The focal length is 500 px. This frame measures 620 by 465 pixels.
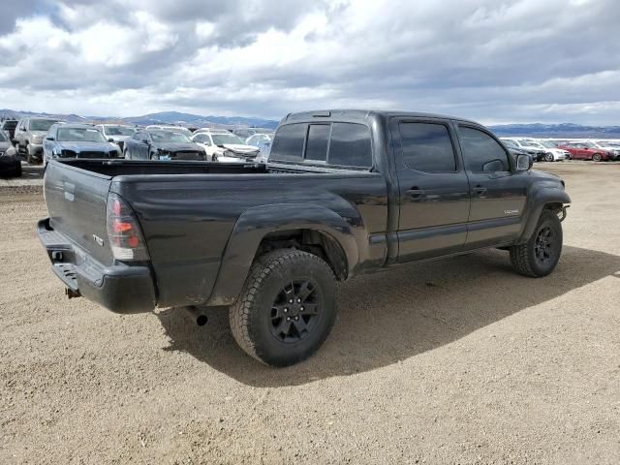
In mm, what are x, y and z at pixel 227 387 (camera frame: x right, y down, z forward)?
(-546, 1025, 3285)

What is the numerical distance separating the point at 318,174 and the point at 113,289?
1.62 m

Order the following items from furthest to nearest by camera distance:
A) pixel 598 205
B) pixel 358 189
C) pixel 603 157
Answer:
1. pixel 603 157
2. pixel 598 205
3. pixel 358 189

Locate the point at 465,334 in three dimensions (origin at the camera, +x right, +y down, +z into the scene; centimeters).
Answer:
(131, 86, 419)

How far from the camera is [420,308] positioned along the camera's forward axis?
480cm

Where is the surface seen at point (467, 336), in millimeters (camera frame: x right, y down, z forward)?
(1310, 867, 4148)

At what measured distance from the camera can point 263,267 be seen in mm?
3379

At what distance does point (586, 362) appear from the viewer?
3.73 metres

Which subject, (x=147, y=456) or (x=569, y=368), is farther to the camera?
(x=569, y=368)

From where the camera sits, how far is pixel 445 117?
484 cm

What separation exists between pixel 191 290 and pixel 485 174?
3.31 meters

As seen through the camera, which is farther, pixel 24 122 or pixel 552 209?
pixel 24 122

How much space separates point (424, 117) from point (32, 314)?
3.88 metres

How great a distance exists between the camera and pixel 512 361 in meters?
3.70

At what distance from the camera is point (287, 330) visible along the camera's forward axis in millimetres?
3543

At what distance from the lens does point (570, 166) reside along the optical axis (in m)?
30.8

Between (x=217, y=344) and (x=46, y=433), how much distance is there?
139 cm

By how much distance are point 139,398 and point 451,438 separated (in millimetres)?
1889

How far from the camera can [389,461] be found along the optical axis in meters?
2.59

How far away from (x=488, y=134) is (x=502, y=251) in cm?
248

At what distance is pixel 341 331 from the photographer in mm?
4203

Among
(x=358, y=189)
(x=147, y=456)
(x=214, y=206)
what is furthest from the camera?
(x=358, y=189)

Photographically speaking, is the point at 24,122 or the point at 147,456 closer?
the point at 147,456
